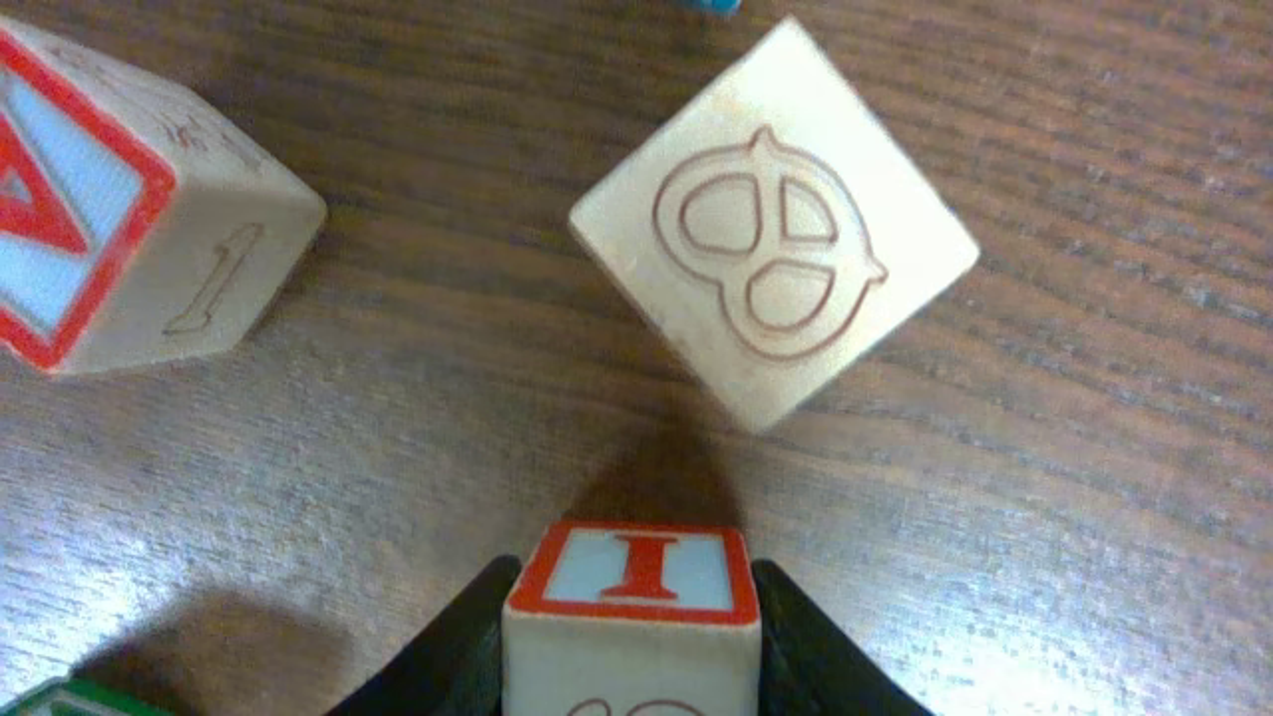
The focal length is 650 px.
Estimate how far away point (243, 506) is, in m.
0.108
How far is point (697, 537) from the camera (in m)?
0.094
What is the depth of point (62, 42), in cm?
7.8
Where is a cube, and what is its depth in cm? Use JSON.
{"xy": [629, 607], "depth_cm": 7.1}
